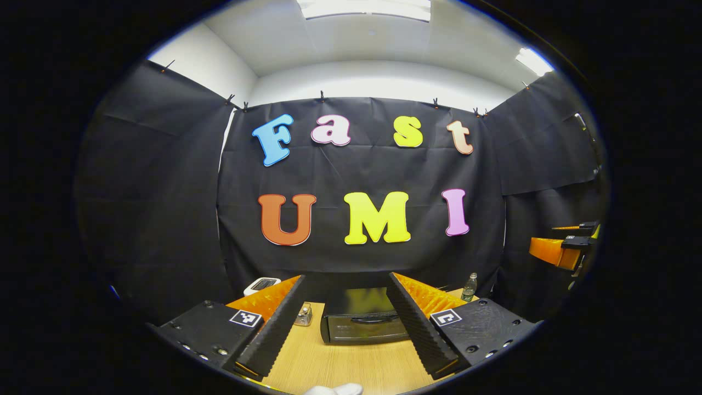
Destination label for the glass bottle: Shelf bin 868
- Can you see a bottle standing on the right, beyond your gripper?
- Yes, there is.
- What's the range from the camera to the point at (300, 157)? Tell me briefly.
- Relative to the camera, the point at (300, 157) sits at a depth of 953 mm.
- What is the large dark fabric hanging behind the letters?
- It is a black cloth hung up as a backdrop.
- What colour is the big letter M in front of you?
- The letter M is bright yellow.
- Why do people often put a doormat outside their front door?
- It lets people wipe dirt off their shoes before they come in.
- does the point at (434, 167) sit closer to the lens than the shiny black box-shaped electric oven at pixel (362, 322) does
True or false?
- false
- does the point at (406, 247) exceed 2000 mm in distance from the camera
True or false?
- false
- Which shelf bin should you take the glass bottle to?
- Shelf bin 868
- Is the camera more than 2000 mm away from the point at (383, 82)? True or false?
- false
